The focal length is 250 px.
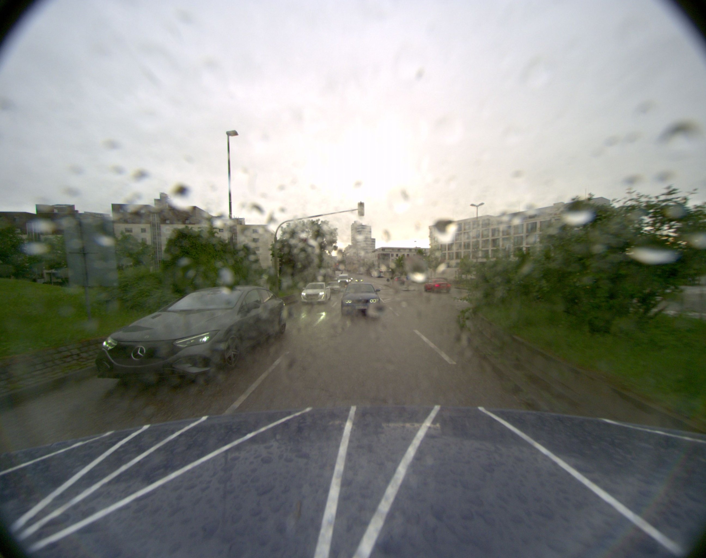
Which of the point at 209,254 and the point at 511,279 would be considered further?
the point at 209,254

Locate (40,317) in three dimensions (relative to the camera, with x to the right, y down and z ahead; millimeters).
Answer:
(-8581, 987, 6786)

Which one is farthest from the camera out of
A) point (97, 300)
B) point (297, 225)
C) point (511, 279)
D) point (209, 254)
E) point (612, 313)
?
point (297, 225)

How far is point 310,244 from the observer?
33.1 m

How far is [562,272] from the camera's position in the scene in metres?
4.07

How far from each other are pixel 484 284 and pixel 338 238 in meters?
29.6

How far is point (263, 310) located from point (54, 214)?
89.7 meters

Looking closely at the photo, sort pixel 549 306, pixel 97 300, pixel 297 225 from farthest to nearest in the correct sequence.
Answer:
1. pixel 297 225
2. pixel 97 300
3. pixel 549 306

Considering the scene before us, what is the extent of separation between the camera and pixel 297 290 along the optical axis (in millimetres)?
24507

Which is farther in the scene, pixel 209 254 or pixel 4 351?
pixel 209 254

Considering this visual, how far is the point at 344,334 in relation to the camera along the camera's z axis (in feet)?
24.2

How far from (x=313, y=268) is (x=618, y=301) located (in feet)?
137

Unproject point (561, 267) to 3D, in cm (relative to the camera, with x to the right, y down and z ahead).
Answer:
(324, -23, 387)

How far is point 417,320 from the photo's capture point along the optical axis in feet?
31.7

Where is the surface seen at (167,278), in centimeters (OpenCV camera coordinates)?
(-720, -15, 952)

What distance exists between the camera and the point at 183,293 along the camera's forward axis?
9.59 meters

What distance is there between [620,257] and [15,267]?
3178 inches

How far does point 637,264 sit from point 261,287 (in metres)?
17.0

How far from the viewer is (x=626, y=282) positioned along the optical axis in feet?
10.8

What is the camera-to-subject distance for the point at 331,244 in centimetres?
3389

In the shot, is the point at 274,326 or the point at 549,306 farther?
the point at 274,326

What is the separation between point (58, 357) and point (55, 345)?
0.56 meters

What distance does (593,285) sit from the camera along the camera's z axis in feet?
11.7
